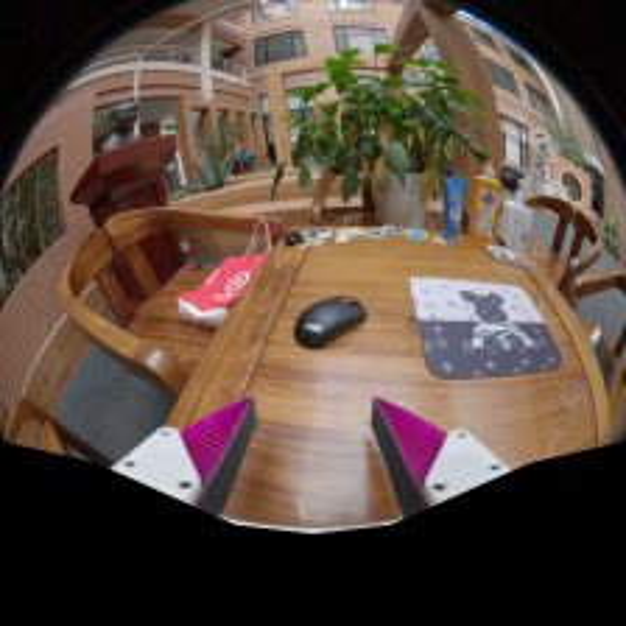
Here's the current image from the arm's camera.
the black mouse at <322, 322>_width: 5 cm
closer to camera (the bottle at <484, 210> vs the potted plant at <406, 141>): the bottle
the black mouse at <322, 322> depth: 30 cm
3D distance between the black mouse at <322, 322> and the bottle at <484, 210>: 50 cm
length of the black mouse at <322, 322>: 9 cm
